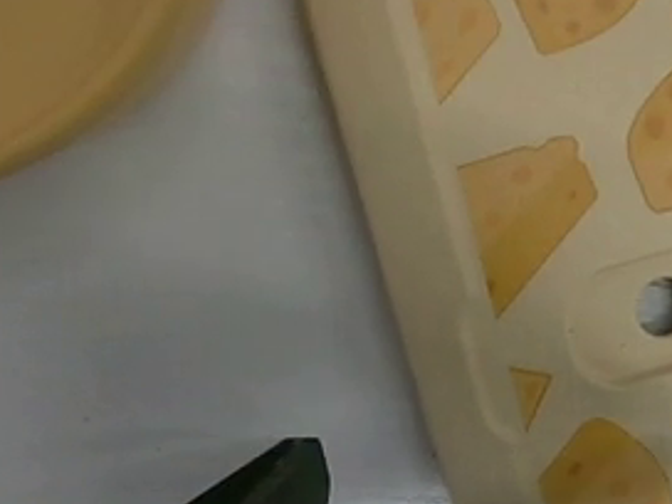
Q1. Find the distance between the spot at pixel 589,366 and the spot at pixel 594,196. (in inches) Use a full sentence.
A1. distance from the spot at pixel 589,366 to the spot at pixel 594,196 is roughly 1.1 inches

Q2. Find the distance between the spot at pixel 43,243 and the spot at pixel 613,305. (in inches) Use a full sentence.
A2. distance from the spot at pixel 43,243 to the spot at pixel 613,305 is roughly 3.4 inches

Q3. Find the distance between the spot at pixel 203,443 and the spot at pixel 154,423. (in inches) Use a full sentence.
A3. distance from the spot at pixel 203,443 to the spot at pixel 154,423 is roughly 0.3 inches

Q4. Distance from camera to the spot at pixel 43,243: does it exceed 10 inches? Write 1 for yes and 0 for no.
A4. 0

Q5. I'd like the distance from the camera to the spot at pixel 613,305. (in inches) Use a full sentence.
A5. The spot at pixel 613,305 is at a depth of 5.9 inches.

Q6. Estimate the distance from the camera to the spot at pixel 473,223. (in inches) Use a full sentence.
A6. Looking through the camera, the spot at pixel 473,223 is about 5.7 inches away.

